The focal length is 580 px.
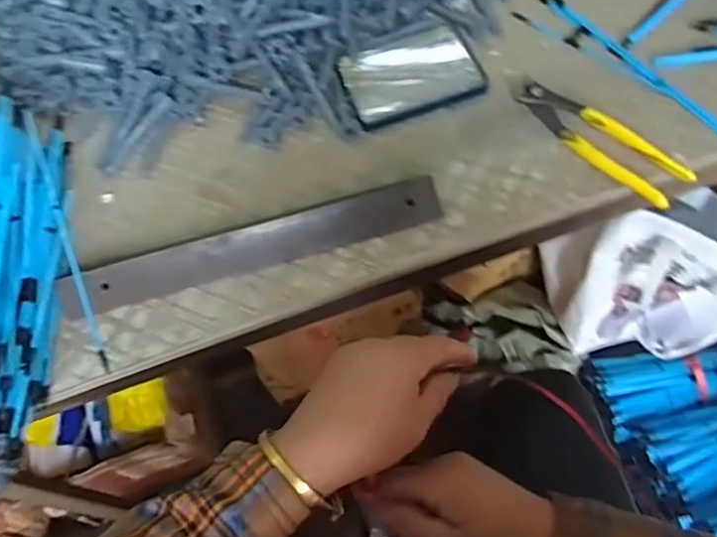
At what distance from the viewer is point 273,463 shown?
1.061 feet

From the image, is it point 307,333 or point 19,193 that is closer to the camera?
point 19,193

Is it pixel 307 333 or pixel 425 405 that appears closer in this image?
pixel 425 405

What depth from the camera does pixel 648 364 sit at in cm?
94.0

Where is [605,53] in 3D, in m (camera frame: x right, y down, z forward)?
(0.235, -0.205, 0.547)

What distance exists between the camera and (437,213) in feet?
1.60

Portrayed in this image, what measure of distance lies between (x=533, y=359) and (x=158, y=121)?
2.408ft

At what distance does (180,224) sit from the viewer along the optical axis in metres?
0.53

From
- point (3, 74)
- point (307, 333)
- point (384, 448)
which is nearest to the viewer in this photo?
point (384, 448)

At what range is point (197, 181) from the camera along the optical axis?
54.5 centimetres

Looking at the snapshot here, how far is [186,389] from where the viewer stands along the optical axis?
3.408 feet

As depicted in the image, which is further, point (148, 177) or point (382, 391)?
point (148, 177)

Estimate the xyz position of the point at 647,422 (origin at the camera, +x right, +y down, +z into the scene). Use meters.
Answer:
(0.460, 0.245, 0.906)

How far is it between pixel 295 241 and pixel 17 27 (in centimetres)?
42.5

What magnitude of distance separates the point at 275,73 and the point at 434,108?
0.16 metres

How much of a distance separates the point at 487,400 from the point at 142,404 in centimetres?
63.5

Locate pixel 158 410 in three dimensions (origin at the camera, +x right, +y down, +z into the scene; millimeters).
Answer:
(-350, 249, 1044)

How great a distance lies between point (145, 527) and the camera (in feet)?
1.03

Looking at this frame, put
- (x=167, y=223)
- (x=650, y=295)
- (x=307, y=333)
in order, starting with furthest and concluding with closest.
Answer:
(x=307, y=333), (x=650, y=295), (x=167, y=223)

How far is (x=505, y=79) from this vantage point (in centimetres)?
54.8

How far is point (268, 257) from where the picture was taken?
486 mm

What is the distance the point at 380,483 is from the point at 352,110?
1.110 feet

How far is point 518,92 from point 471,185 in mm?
111
